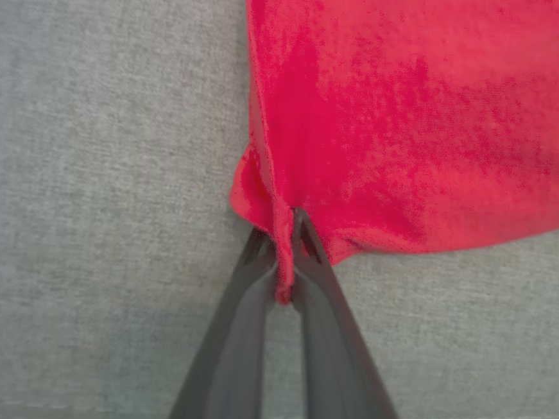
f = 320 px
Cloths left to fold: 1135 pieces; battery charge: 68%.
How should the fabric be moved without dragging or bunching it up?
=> Grip the edge and lift gently.
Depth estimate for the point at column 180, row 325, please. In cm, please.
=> ~9.2 centimeters.
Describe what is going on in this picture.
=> A piece of bright red fabric lies on a grey, textured surface. The dark fingers of a gripper reach in from the bottom and meet at the fabric's corner, with a bit of it bunched up between them.
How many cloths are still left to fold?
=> There are 1135 pieces left to fold.
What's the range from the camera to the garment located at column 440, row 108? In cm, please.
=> ~10.5 centimeters.
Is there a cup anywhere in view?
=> No, there is no cup in view.
